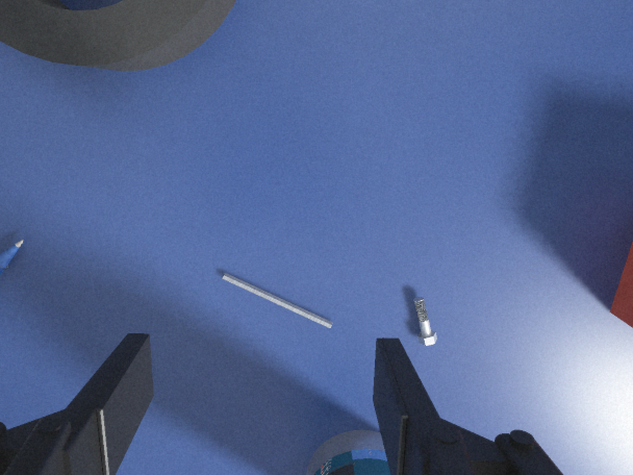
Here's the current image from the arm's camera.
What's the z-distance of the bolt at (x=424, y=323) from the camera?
Approximately 25.3 cm.

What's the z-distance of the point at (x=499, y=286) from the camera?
Approximately 25.7 cm.

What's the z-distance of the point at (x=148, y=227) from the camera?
Approximately 23.9 cm.

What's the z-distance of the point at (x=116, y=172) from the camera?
Approximately 23.2 cm.

